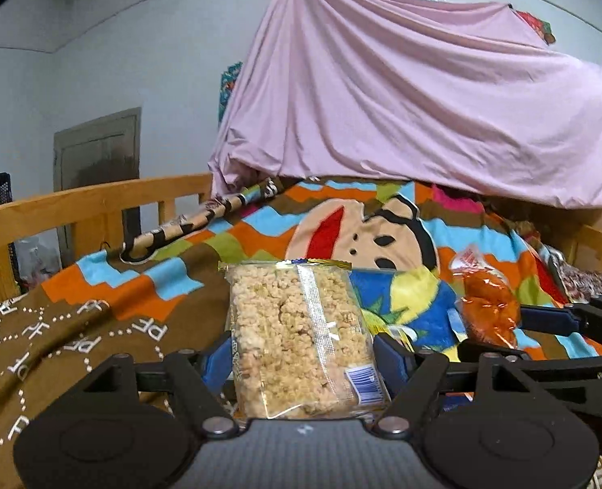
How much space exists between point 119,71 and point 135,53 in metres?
0.14

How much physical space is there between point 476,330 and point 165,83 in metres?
1.57

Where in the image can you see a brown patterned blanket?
(42, 341)

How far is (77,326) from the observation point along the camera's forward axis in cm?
23.1

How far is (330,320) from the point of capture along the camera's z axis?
15.8 cm

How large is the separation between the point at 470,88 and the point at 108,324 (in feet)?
3.20

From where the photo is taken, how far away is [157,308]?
1.041 ft

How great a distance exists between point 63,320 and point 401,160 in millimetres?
828

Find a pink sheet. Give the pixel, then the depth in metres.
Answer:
[425, 106], 0.755 metres

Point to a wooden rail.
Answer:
[82,211]

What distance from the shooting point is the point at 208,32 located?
3.640 feet

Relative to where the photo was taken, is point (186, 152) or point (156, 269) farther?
point (186, 152)

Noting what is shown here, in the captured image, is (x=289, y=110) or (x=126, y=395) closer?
(x=126, y=395)

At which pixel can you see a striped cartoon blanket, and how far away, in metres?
[345, 236], 0.616 metres

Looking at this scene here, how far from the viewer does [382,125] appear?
0.83 meters

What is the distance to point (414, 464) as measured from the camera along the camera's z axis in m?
0.04

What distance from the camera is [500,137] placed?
633mm

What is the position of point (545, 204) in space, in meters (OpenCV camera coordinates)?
(0.657, -0.123, 0.603)

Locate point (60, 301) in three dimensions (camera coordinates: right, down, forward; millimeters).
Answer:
(-303, 65, 280)

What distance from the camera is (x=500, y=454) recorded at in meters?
0.04
